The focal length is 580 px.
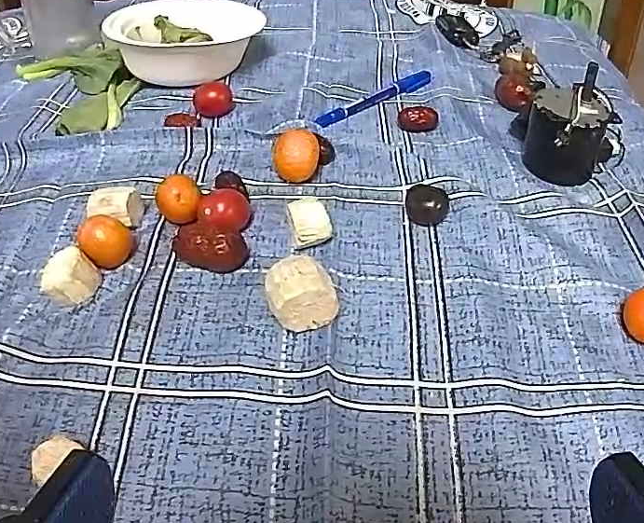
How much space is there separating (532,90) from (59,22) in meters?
0.48

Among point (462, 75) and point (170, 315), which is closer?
point (170, 315)

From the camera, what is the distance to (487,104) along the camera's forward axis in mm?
471

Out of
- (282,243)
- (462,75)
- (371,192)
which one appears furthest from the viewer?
(462,75)

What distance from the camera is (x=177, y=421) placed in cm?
25.5

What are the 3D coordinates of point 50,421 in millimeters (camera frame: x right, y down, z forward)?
(-135, 77, 253)

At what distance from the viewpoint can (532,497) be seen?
221mm

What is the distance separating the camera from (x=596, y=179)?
383 mm

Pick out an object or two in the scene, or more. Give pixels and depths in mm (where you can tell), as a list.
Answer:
- white bowl [181, 37]
- blue pen [373, 98]: 468 mm
- black pot [565, 143]: 349 mm

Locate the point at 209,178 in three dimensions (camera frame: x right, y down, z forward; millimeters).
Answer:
(-80, -59, 396)

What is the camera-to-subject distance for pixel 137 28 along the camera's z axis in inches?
20.05

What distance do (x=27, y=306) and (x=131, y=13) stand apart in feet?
1.10

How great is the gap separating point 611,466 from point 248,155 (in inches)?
14.25

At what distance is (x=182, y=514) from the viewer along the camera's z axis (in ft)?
0.72

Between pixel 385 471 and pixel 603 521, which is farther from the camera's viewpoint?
pixel 385 471

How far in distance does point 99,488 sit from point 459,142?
1.249 feet

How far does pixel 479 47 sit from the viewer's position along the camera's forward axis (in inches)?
22.23

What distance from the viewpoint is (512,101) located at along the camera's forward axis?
1.515 ft
